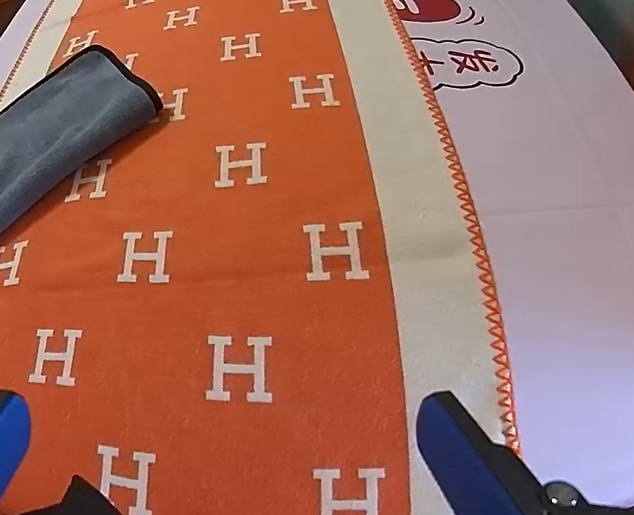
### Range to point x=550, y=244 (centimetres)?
32.0cm

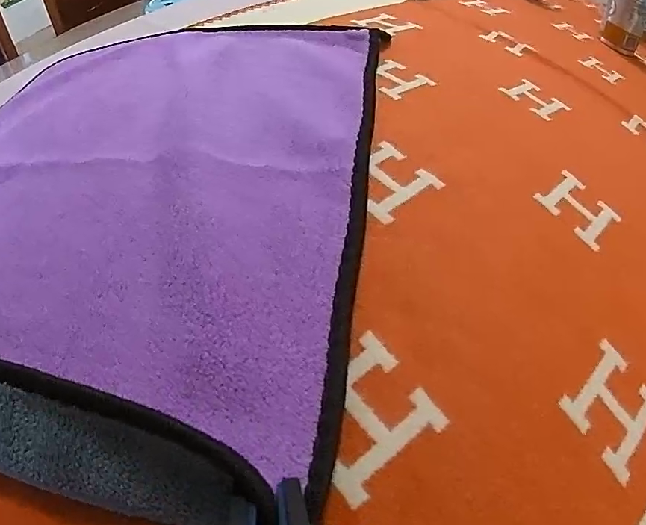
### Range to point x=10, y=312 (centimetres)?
16.2cm

